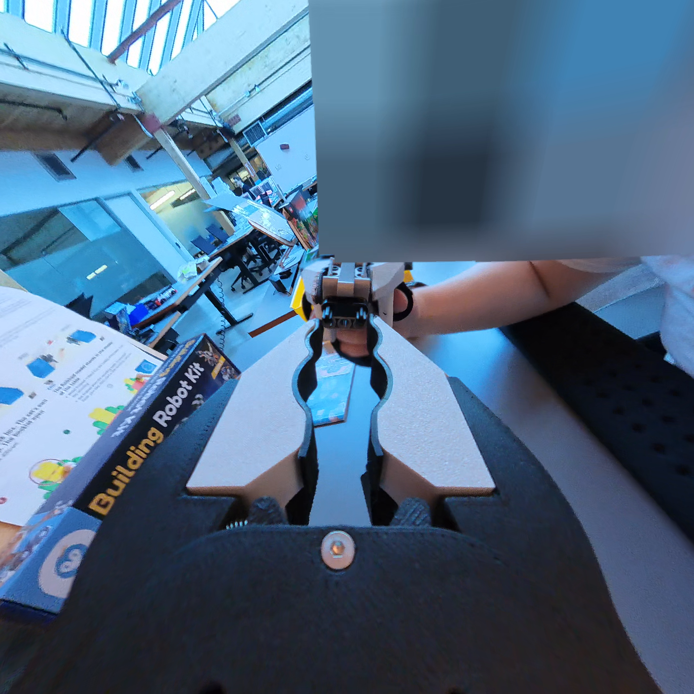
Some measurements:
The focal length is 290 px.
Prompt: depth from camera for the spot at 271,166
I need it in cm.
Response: 359.4cm

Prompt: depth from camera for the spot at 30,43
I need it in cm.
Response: 355.9cm

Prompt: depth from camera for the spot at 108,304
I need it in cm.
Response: 452.4cm

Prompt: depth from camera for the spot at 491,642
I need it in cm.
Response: 4.1cm

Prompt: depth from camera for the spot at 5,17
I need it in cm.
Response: 340.5cm

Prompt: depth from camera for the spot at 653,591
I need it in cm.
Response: 20.7cm

